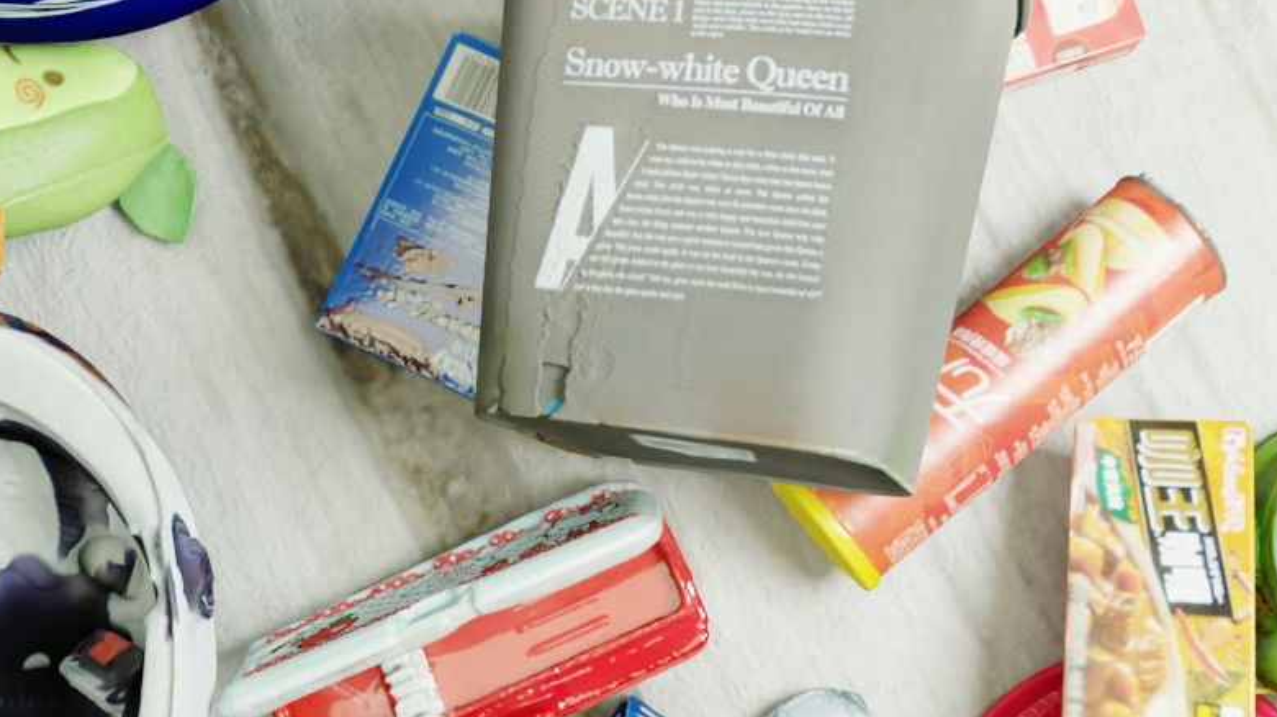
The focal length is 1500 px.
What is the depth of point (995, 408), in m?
0.639
